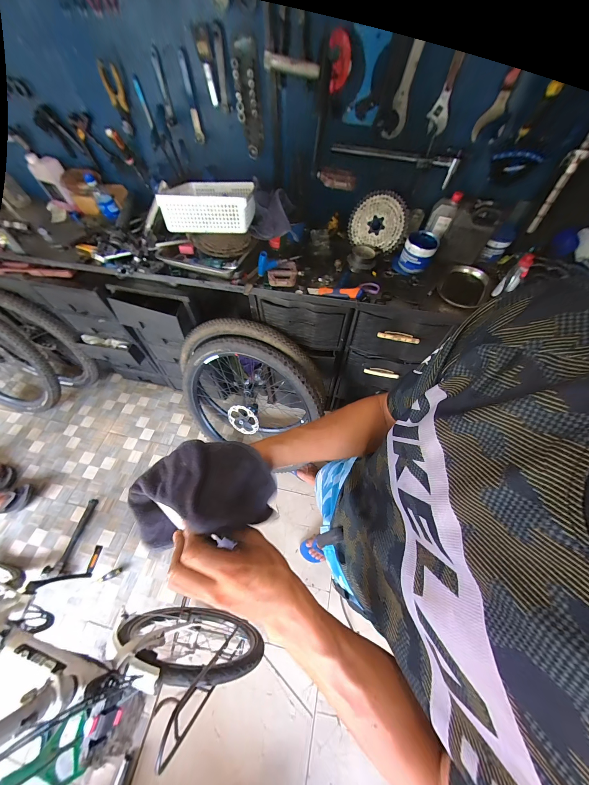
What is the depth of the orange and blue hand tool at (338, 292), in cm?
84.4
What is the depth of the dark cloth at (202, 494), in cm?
30.6
